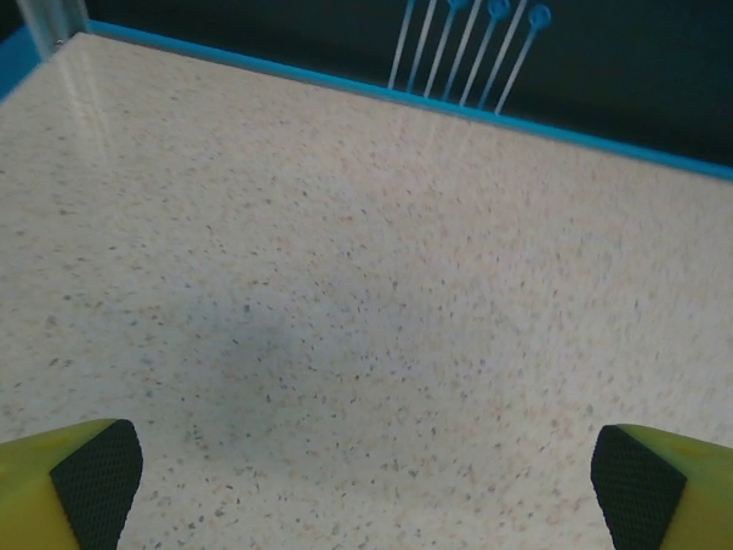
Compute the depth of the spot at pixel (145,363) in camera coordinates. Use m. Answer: 0.248 m
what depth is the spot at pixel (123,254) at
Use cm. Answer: 28.7 cm
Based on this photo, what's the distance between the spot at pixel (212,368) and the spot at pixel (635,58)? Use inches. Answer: 17.4 in
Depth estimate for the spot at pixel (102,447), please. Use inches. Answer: 3.2 in
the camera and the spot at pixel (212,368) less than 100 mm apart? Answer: No
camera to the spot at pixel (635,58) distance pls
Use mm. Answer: 425 mm
